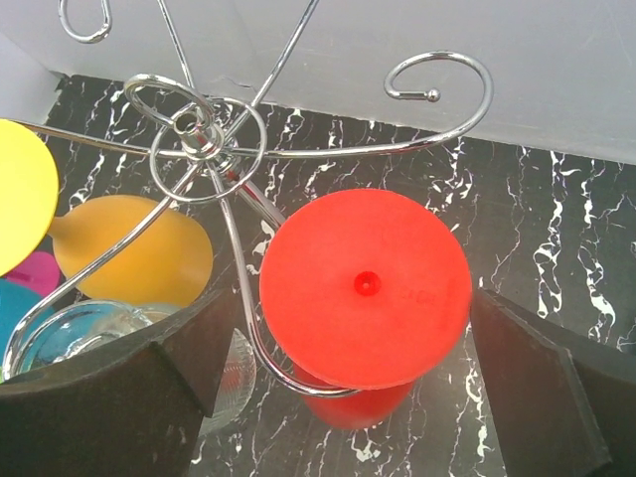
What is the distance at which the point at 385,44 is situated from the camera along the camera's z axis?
436mm

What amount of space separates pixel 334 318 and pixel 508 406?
5.9 centimetres

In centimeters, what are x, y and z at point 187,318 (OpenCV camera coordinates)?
(-3.4, 2.1, 11.5)

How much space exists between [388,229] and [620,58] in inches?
14.04

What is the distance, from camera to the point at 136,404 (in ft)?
0.284

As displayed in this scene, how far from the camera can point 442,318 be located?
142 millimetres

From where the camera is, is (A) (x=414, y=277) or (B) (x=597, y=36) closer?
(A) (x=414, y=277)

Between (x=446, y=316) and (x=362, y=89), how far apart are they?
0.426 metres

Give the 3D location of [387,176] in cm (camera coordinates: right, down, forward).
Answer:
(8.7, -7.7, 53.2)

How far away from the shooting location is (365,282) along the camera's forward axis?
14.9 centimetres

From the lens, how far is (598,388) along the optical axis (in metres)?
0.067

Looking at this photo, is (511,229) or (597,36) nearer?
(597,36)

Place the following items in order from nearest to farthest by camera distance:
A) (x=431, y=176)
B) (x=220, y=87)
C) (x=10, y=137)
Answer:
1. (x=10, y=137)
2. (x=431, y=176)
3. (x=220, y=87)

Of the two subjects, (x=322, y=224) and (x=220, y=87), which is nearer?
(x=322, y=224)

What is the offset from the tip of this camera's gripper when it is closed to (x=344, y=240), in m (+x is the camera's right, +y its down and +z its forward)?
(-0.002, -0.020, 0.005)

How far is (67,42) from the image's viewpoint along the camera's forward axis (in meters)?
0.630

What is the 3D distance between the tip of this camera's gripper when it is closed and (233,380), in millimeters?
110

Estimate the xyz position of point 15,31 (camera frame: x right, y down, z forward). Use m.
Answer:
(-0.424, -0.292, 0.646)

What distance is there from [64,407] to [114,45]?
25.32 inches

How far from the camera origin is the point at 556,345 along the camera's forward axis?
86mm

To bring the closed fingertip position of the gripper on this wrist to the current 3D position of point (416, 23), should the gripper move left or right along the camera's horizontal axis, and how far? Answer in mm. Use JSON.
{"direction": "right", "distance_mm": 81}

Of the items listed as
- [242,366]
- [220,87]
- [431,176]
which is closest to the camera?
[242,366]

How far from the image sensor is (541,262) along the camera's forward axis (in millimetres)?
458

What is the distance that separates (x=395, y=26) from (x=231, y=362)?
0.348 m

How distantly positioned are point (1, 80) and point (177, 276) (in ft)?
1.903

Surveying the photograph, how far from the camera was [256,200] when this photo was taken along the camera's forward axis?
0.223 m

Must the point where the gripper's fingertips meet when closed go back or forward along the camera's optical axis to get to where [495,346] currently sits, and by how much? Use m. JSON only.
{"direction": "back", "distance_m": 0.030}
